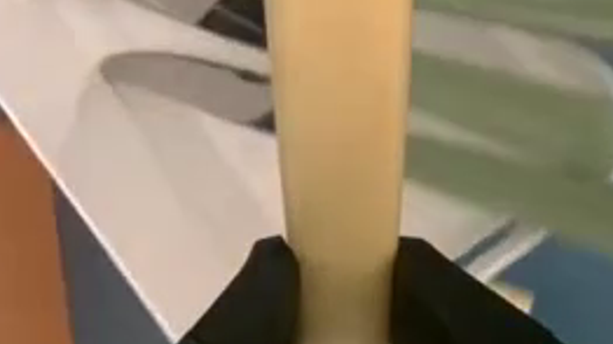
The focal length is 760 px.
Operator: Depth to the point at (x=541, y=46), please. Report lengths in m. A rough figure will do.
Robot: 0.22
Operator: How far does the point at (x=286, y=335) lie from the point of view of this shot (m)? A rough figure will do.
Robot: 0.08
Operator: Looking at this photo, what's the depth of the point at (x=248, y=305) (m)? A rough figure will do.
Robot: 0.08
Operator: Could you estimate how far the point at (x=106, y=286) is from the camera (m)? A rough figure will do.
Robot: 0.30
Operator: Estimate the real-world distance between the point at (x=106, y=286) and the point at (x=452, y=179). Report lengths in m. A rough figure will do.
Robot: 0.16
Operator: What's the camera's distance to the point at (x=452, y=179) (m)? A rough figure will do.
Robot: 0.21
Operator: How far into the scene is the point at (x=497, y=316), counting from the camera (m)? A rough figure will do.
Robot: 0.08
Operator: please estimate depth for the point at (x=424, y=335)
Report lengths in m. A rough figure will do.
Robot: 0.08
